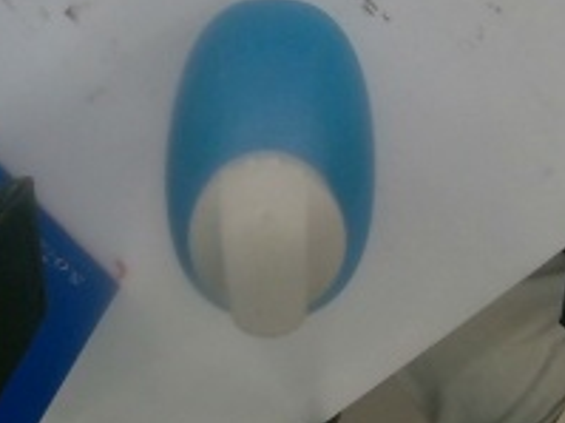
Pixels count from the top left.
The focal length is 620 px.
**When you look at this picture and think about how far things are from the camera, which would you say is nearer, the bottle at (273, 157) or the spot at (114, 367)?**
The bottle at (273, 157).

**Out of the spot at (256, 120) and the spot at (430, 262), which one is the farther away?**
The spot at (430, 262).

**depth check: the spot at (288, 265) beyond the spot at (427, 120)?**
Nope.

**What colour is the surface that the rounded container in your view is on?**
The surface is white.

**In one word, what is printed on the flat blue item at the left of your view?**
Letters

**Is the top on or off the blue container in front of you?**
The top is on the container.

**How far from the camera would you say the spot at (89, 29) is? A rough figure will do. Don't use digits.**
Twenty-nine centimetres.

